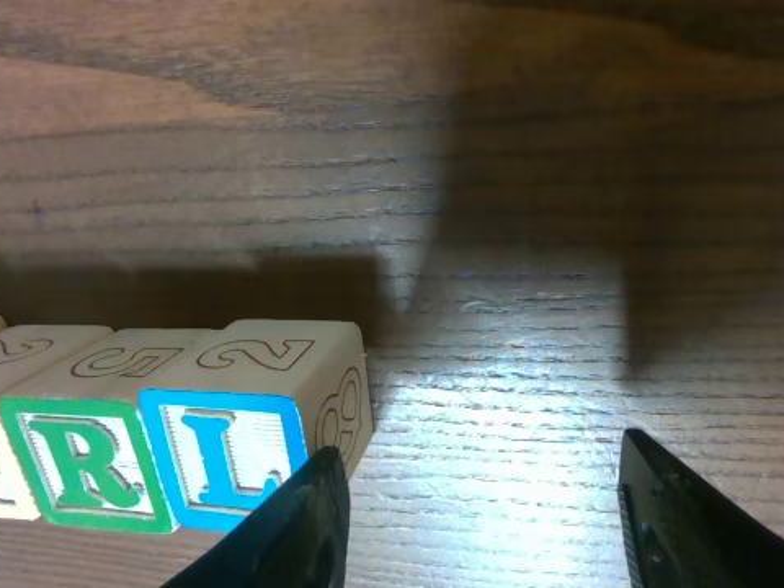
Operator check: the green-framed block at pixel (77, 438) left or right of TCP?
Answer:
left
